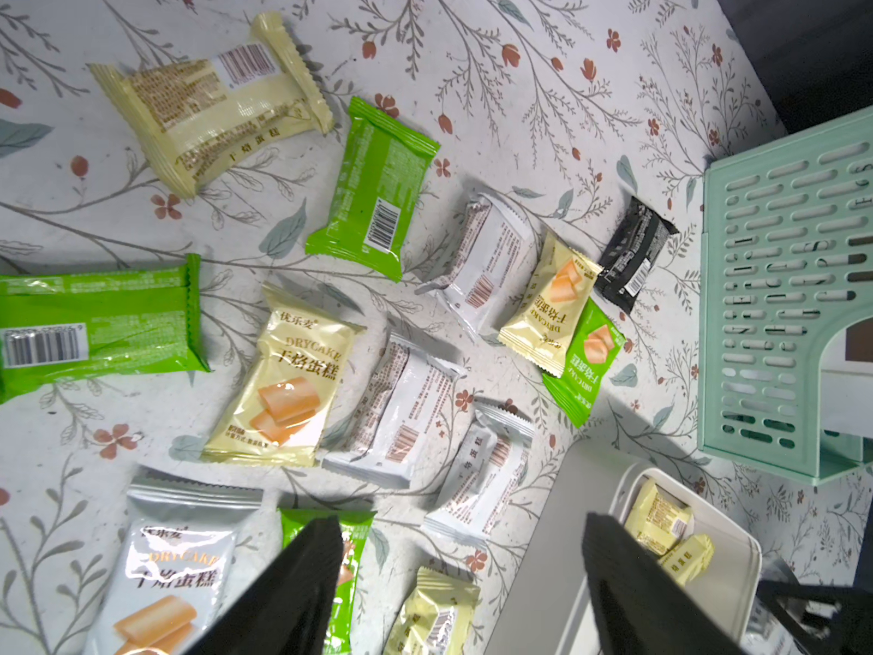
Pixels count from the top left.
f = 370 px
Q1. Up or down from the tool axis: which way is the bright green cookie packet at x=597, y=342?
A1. down

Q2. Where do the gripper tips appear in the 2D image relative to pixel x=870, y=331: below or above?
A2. below

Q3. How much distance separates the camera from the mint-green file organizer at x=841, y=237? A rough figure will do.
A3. 27 cm

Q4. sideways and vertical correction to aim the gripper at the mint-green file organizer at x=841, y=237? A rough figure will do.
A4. right 28 cm, up 2 cm

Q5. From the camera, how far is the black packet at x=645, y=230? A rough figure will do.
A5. 29 cm

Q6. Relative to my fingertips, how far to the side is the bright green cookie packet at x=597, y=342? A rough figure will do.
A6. right 11 cm

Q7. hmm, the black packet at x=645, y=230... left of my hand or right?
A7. right

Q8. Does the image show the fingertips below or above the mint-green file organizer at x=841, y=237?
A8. below

